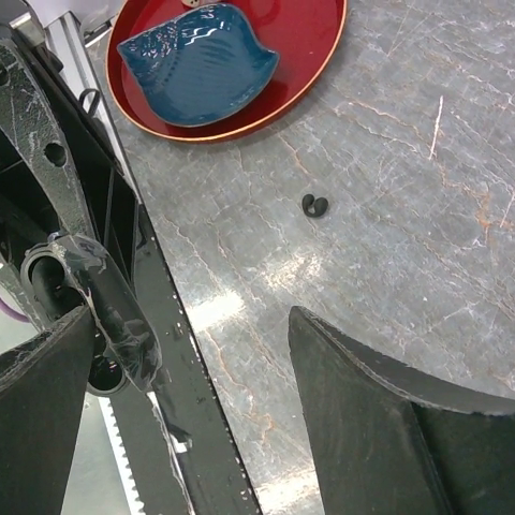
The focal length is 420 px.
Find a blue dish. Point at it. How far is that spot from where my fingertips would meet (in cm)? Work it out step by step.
Where the fingertips would meet: at (192, 317), depth ≈ 14.9 cm
Blue dish: at (201, 64), depth ≈ 51.1 cm
Ahead = object depth - fingertip depth = 51.1 - 14.9 = 36.2 cm
Right of the fingertips ≈ 0.6 cm
Down from the fingertips ≈ -25.7 cm
Straight-line distance = √(ahead² + right² + down²) = √(36.2² + 0.6² + (-25.7)²) = 44.4 cm
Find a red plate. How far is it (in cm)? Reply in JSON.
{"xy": [303, 29], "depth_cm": 48.8}
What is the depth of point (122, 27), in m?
0.567
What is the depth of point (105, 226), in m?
0.196
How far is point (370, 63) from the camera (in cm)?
45.2
